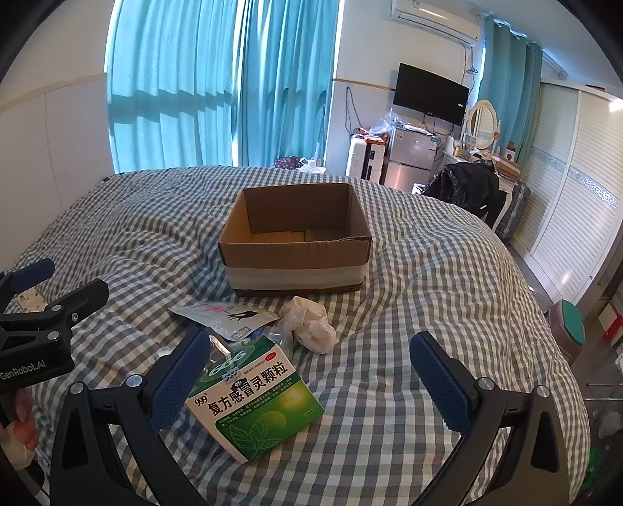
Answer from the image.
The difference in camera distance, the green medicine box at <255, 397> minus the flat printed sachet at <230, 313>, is -149 mm.
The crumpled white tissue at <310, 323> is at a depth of 301 mm.
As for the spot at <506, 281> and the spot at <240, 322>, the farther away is the spot at <506, 281>.
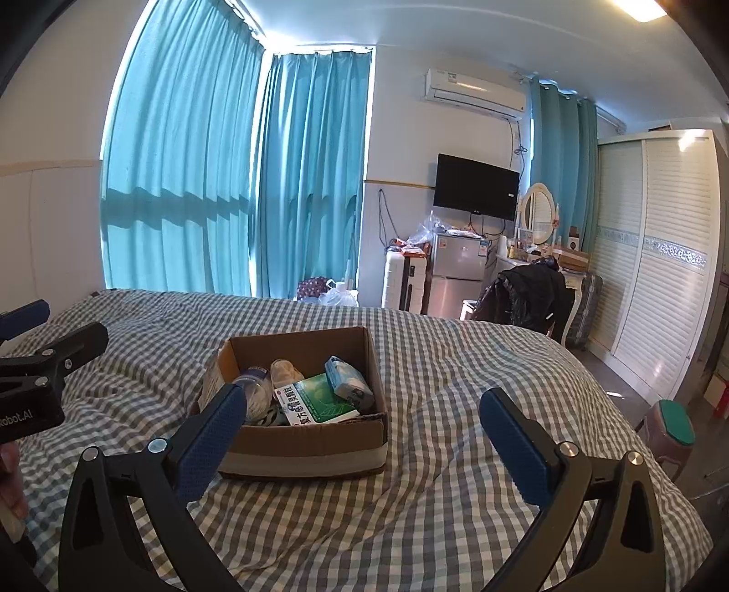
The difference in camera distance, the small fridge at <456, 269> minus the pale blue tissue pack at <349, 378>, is 1614 mm.
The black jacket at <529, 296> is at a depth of 1154 mm.
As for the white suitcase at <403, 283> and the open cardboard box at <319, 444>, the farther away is the white suitcase.
